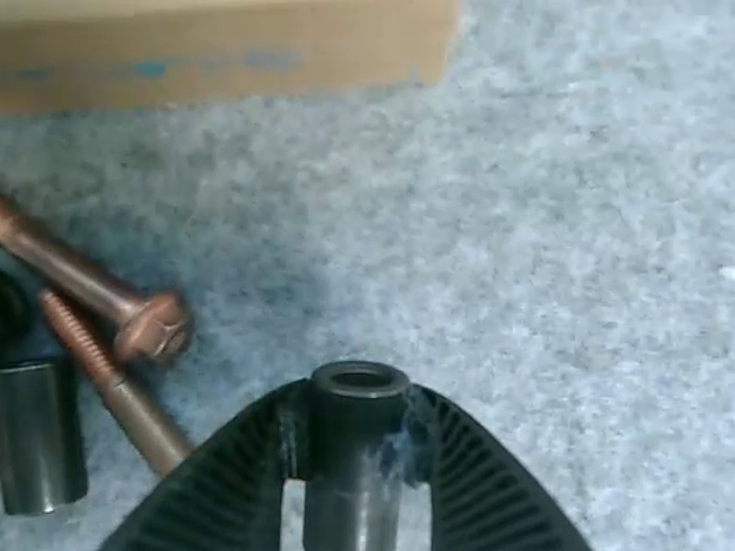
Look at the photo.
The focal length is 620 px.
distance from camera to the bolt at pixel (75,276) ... 6 in
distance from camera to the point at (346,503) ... 4 in
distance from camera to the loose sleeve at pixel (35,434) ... 6 in
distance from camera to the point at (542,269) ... 6 in
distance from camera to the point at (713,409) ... 6 in
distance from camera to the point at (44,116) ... 6 in
